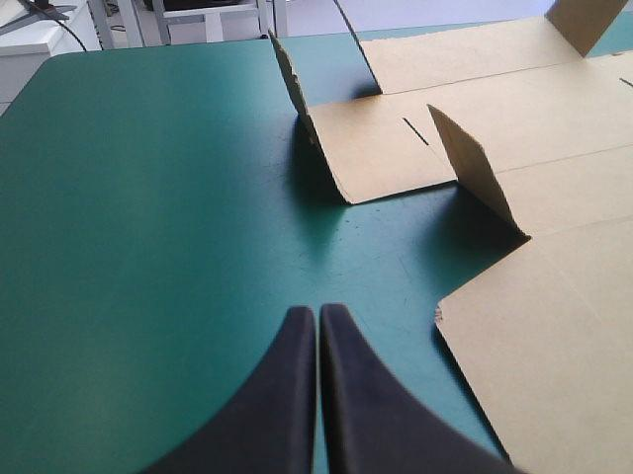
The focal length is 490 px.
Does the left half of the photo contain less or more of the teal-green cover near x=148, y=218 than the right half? More
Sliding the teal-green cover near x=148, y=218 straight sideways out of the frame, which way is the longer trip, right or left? Right
